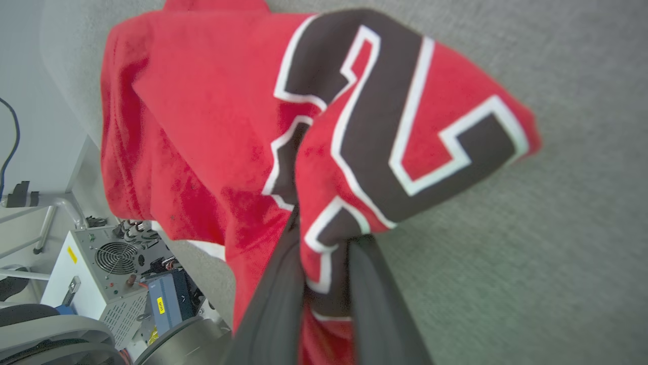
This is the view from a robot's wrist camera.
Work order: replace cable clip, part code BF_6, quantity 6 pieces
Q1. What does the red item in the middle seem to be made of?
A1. Soft fabric

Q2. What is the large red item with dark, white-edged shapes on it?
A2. It is a piece of cloth, possibly a garment.

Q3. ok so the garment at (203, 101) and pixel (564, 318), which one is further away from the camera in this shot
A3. garment at (203, 101)

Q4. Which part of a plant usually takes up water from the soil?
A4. The roots

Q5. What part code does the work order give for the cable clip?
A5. The part code for the cable clip is BF_6.

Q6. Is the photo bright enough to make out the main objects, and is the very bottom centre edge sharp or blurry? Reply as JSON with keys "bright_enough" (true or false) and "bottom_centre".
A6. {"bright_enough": true, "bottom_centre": "blurry"}

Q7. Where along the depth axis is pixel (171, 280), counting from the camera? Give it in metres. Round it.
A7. 0.50

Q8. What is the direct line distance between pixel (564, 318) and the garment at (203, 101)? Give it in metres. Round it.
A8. 0.17

